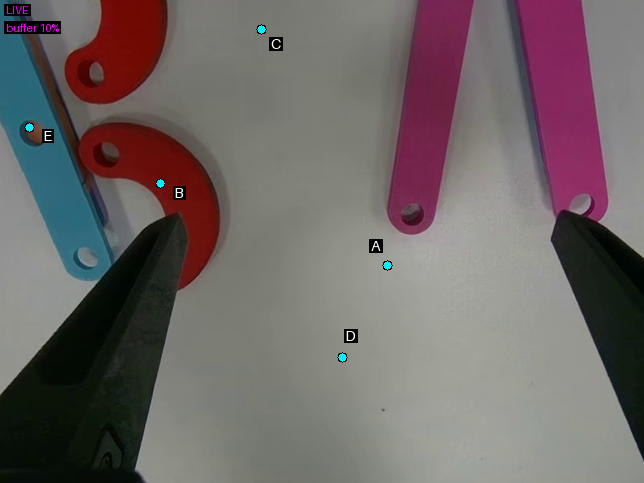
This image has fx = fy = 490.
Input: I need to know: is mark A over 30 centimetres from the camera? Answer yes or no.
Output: No.
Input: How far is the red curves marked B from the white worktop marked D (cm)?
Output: 10.8 centimetres.
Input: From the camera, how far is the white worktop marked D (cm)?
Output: 22.0 centimetres.
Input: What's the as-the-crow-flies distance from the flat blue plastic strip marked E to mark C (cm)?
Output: 9.3 centimetres.
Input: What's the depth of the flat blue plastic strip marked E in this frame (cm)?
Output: 18.2 centimetres.
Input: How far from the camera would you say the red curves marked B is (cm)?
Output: 18.8 centimetres.
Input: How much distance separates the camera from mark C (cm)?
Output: 17.6 centimetres.
